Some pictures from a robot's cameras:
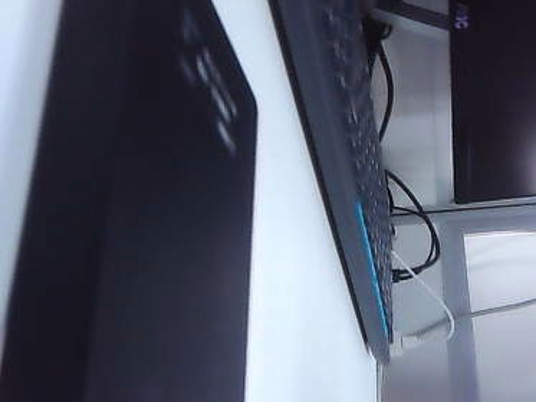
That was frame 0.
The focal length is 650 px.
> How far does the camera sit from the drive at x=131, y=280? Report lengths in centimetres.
10.4
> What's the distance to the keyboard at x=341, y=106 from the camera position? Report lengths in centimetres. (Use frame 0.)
34.0
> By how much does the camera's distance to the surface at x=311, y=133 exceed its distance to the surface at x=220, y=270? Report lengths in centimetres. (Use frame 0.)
19.8
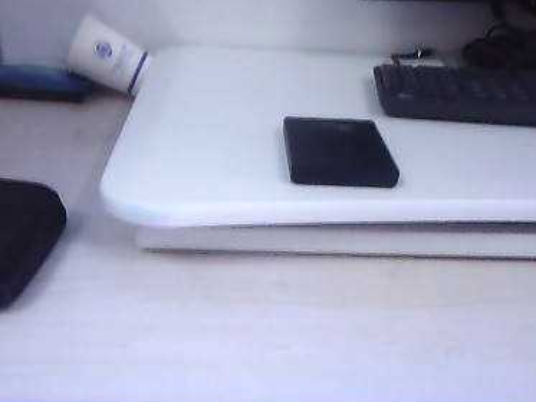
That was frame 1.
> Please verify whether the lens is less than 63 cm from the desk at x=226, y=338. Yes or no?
Yes.
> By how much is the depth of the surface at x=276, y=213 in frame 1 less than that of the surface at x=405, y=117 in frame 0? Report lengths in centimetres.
29.5
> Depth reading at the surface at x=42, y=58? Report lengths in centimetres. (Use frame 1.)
86.7
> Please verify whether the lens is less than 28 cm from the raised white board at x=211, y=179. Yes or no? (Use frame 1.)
No.
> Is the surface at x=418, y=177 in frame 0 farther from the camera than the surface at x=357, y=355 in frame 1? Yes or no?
Yes.
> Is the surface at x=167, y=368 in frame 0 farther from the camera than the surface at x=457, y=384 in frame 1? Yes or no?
No.
